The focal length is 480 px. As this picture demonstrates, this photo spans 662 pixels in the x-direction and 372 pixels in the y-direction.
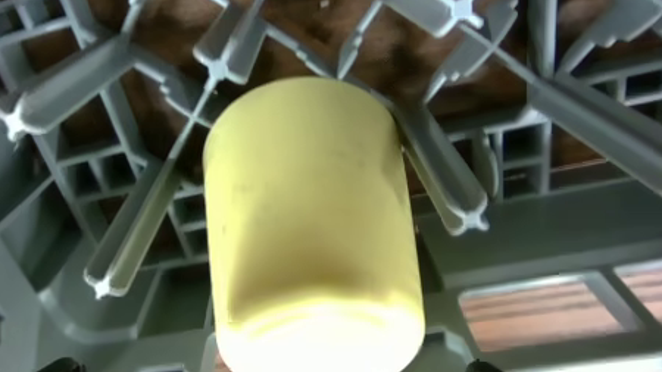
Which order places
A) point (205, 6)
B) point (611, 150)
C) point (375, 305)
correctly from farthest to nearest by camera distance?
point (205, 6), point (611, 150), point (375, 305)

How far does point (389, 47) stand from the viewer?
195 millimetres

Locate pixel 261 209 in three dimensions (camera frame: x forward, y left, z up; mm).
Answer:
(140, 21, -7)

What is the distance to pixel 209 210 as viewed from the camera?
0.518 feet

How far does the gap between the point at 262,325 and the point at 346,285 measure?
0.98 inches

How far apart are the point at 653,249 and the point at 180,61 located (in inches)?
7.44

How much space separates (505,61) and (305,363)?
129 millimetres

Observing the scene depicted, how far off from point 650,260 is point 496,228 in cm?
5.1

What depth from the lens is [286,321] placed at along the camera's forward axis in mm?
124

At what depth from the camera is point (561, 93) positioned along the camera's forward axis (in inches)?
7.20

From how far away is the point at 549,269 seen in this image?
180 millimetres

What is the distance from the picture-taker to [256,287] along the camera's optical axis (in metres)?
0.128

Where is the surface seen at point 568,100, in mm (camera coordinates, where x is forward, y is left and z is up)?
(177, -81, 29)

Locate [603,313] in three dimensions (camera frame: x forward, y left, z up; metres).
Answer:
(0.273, -0.146, -0.070)

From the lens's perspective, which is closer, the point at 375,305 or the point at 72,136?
the point at 375,305

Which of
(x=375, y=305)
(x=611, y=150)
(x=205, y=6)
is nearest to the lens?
(x=375, y=305)

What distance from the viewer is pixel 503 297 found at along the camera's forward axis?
0.265 m

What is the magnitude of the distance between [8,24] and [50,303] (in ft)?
0.367

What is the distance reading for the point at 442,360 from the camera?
0.157m

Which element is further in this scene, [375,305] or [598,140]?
[598,140]

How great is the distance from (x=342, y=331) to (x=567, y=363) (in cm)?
7.1

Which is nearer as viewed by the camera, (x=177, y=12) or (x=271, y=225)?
(x=271, y=225)

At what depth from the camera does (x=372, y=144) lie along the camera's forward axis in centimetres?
16.0
